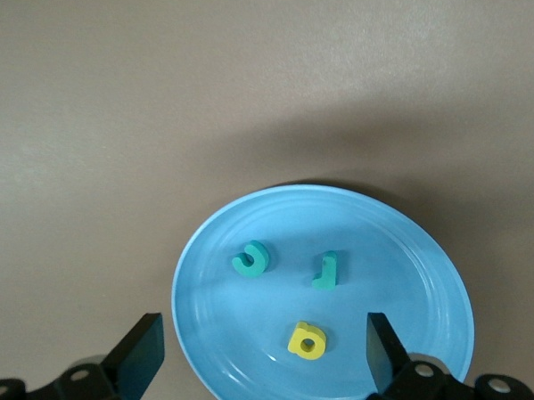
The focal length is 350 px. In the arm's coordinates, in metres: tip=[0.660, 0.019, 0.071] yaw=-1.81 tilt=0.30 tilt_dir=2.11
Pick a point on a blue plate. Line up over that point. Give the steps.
Blue plate: pixel (236, 320)
Where the gripper would land: (295, 252)
Gap right in the image ~ -0.044 m
Gap up in the image ~ -0.058 m
Image right, in the arm's axes = (cos(yaw), sin(yaw)) = (cos(-1.81), sin(-1.81)) = (-0.237, -0.972)
Image up, in the arm's axes = (-sin(yaw), cos(yaw)) = (0.972, -0.237)
Move = gap right * image right + gap up * image up = -0.044 * (-0.237, -0.972) + (-0.058) * (0.972, -0.237) = (-0.046, 0.057) m
Goal = tip + move = (0.660, 0.019) + (-0.046, 0.057) = (0.614, 0.076) m
Distance to move = sqrt((-0.046)**2 + 0.057**2) = 0.073 m
Lined up already (within 0.02 m)? 0.073 >= 0.02, so no
